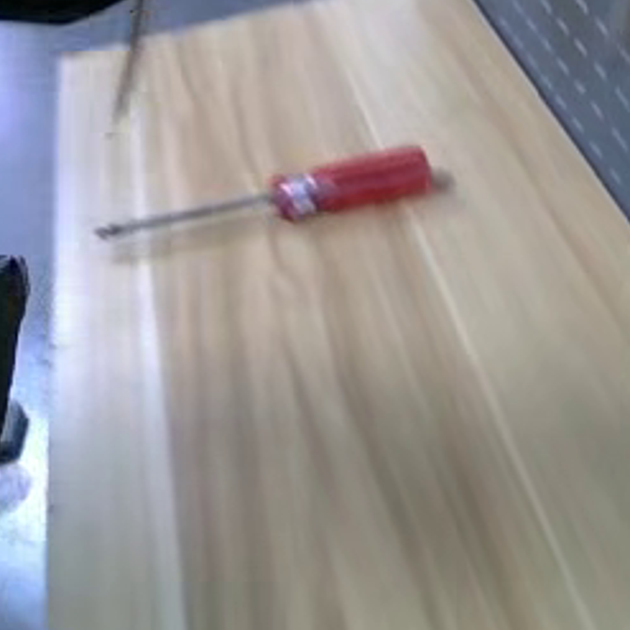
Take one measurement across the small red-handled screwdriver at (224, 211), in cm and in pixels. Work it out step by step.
True span ≈ 17.7 cm
Edge pixels: (104, 237), (430, 167)
Apparent span = √((430 - 104)² + (237 - 167)²) = 333 px
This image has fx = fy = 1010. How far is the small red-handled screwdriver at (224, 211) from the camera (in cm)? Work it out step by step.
Depth = focal length · true span / apparent span = 1010 · 17.7 / 333 = 53.7 cm
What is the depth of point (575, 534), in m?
0.362
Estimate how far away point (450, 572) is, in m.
0.358
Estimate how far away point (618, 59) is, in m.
0.458
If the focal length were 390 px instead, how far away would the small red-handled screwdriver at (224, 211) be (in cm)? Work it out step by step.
Depth = focal length · true span / apparent span = 390 · 17.7 / 333 = 20.7 cm
